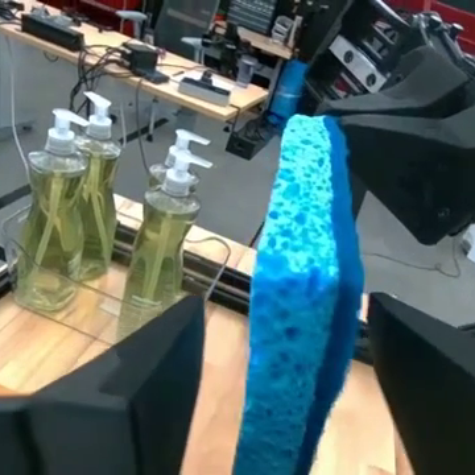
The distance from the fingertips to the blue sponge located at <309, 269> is 4 cm.
